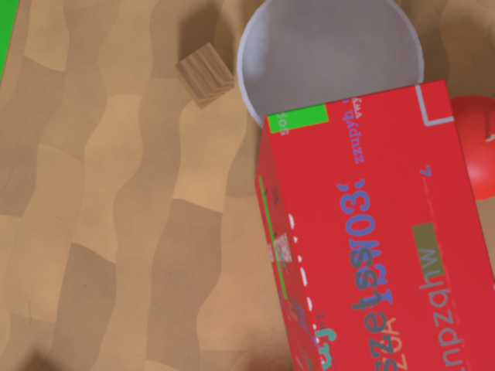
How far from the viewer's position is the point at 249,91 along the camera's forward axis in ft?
1.43

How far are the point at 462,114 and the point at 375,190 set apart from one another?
0.19 meters

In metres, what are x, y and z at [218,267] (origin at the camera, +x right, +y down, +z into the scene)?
(-0.019, 0.053, 0.449)

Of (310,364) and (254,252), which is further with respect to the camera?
(254,252)

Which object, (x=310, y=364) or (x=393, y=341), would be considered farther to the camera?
(x=310, y=364)

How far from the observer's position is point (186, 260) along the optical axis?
0.45 m

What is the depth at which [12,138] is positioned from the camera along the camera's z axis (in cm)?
45.7

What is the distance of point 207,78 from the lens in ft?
1.43

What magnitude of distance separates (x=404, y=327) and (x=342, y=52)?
265 mm

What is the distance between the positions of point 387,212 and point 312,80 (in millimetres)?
235

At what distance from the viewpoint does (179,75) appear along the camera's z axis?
0.44 metres

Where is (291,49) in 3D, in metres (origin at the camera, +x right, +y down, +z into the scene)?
(0.029, -0.089, 0.460)

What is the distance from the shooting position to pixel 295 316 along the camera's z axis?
30.5cm

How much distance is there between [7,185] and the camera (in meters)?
0.45

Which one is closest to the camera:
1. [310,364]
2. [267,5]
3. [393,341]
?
[393,341]

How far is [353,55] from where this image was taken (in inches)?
18.13

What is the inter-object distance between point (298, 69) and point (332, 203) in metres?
0.24
